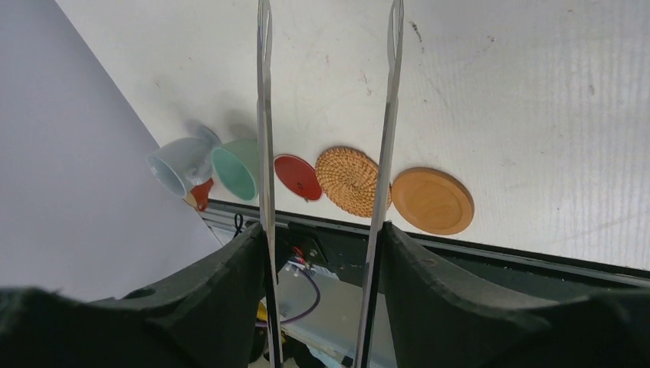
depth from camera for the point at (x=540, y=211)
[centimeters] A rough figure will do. approx. 30 centimeters
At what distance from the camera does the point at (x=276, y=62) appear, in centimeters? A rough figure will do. approx. 36 centimeters
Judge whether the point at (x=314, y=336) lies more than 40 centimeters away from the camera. yes
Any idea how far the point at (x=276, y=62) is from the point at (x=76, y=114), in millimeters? approx. 501 millimeters
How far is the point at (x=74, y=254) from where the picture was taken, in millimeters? approx. 649 millimeters
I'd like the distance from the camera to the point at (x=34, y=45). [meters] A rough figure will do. approx. 0.57 meters
